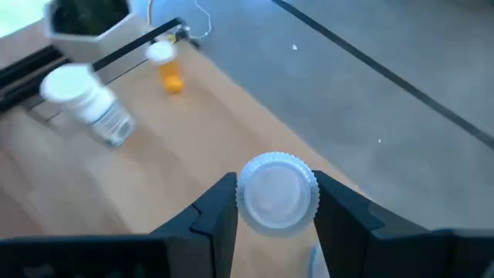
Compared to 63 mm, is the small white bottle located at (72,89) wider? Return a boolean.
False
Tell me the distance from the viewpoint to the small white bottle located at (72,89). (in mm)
209
